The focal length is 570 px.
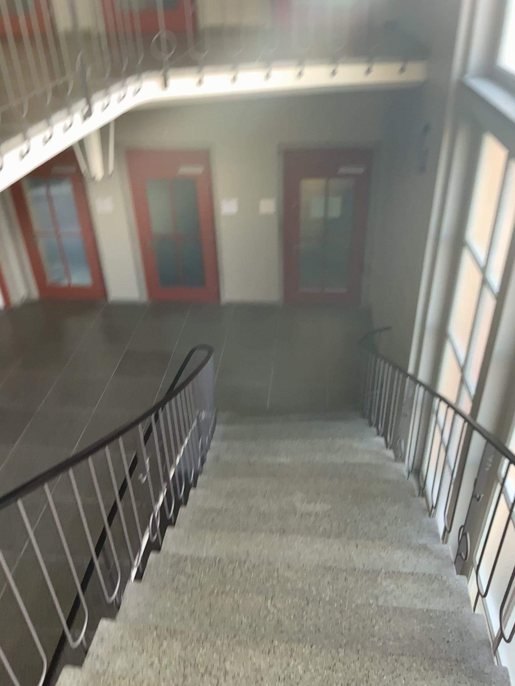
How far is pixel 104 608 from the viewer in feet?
7.87

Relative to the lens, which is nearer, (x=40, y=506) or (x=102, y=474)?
(x=40, y=506)

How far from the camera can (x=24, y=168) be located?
10.1 feet

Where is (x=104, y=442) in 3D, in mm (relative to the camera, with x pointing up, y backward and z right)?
(-427, -2410, -649)

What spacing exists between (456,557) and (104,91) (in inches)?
145

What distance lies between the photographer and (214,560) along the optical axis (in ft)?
9.98

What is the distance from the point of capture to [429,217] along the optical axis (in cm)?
463

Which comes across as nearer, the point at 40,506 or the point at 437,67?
the point at 40,506

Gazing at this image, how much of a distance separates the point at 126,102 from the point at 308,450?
311 cm

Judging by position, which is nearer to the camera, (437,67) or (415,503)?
(415,503)

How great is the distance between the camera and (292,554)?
3131 mm

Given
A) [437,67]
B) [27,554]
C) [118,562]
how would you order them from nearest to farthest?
[27,554]
[118,562]
[437,67]

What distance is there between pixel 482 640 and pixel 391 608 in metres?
0.39

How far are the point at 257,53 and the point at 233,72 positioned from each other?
0.80ft

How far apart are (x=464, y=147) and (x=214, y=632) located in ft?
11.9

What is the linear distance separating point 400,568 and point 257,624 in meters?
0.96

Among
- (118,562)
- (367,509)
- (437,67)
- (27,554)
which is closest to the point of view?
(27,554)

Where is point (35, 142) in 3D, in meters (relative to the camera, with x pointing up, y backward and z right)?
(1.12, -3.21, -1.26)

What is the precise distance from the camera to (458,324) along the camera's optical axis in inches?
162

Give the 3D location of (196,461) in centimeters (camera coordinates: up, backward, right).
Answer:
(-92, -440, -48)

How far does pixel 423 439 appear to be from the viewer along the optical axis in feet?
13.1

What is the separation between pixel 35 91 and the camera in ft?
10.1

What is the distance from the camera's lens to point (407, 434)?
14.8 feet
